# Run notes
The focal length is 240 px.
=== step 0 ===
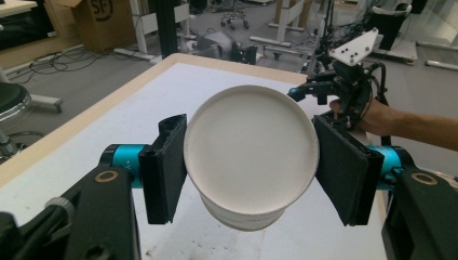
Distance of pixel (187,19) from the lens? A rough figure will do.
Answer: 9ft.
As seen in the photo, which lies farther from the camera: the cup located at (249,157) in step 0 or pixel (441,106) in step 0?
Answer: Pixel (441,106) in step 0.
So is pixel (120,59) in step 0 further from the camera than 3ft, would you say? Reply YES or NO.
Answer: YES.
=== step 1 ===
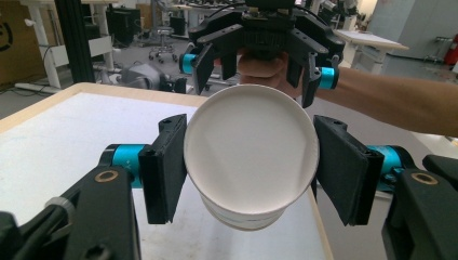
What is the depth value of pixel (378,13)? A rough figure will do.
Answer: 16ft.
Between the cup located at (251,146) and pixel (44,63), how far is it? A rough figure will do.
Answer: 8ft.
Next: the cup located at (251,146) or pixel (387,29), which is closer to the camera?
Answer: The cup located at (251,146).
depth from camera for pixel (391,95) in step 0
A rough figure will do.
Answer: 6ft.
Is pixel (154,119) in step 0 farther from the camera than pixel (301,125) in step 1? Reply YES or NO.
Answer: YES.
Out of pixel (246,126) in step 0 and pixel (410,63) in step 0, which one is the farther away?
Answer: Pixel (410,63) in step 0.
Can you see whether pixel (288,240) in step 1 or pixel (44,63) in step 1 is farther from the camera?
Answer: Pixel (44,63) in step 1.
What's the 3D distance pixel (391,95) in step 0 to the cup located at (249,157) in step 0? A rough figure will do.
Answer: 8ft.
